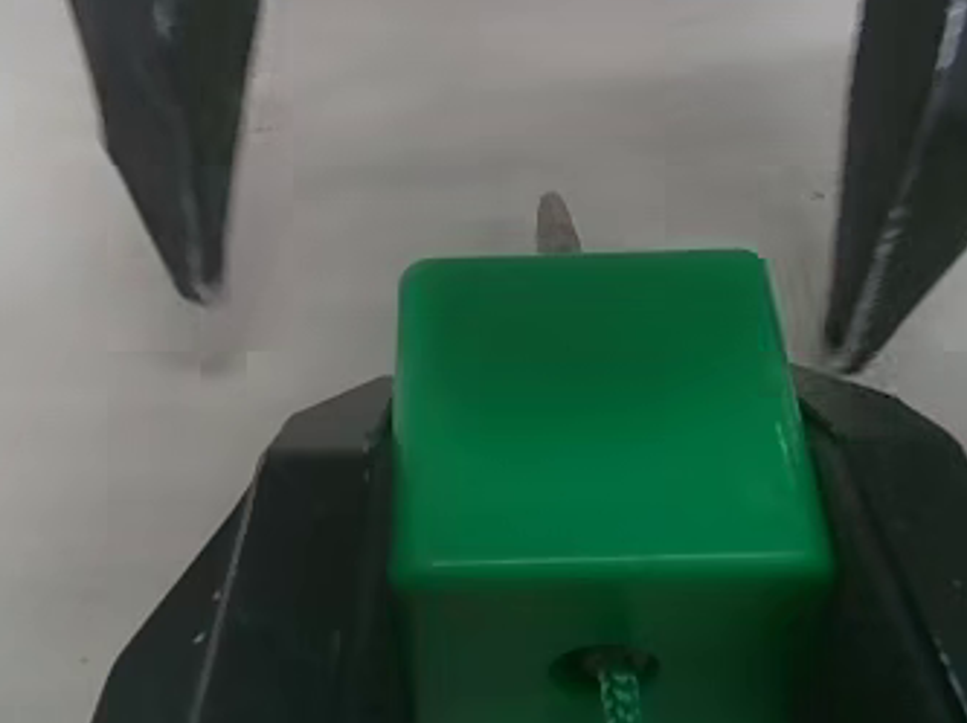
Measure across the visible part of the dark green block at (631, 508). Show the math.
Real size ≈ 2.7 cm
Opposite edges: (397, 515), (818, 504)
Size in the image = √((818 - 397)² + (515 - 504)²) = 421 px
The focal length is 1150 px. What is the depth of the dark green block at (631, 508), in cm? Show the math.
Distance = focal length · real size / size in the image = 1150 · 2.7 / 421 = 7.4 cm
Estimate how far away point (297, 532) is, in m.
0.07
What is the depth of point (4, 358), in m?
0.12
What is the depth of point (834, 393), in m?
0.08
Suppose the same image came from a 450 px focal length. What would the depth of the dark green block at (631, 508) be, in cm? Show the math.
Distance = focal length · real size / size in the image = 450 · 2.7 / 421 = 2.9 cm
